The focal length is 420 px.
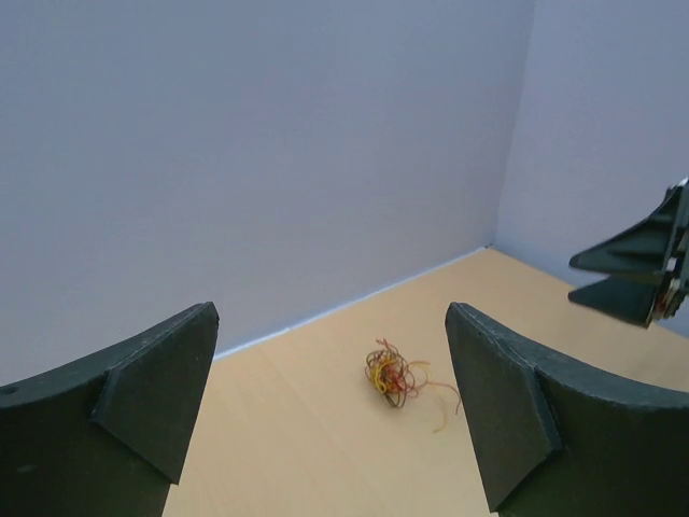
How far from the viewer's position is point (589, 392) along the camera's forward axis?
2.72 inches

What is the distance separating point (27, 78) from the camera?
40.5 cm

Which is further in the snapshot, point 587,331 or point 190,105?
point 587,331

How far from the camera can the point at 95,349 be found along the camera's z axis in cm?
56.0

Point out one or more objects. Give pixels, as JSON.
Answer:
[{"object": "cables", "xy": [394, 374]}]

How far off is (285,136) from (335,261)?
0.244 metres

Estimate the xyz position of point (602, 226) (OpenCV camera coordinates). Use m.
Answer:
(0.486, -0.072, 0.797)

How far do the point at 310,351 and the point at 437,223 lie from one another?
38.4cm

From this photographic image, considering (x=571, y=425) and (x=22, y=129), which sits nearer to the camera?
(x=571, y=425)

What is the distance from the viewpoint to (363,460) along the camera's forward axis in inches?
20.22

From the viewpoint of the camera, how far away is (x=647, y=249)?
38.8 cm

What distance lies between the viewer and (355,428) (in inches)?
21.84

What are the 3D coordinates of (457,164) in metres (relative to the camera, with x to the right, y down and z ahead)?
(0.216, -0.198, 0.830)

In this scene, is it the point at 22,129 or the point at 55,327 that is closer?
the point at 22,129

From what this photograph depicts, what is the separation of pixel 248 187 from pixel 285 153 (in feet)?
0.241

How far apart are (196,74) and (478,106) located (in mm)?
531

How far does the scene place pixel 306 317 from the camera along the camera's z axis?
762 mm

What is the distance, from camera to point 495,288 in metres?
0.848
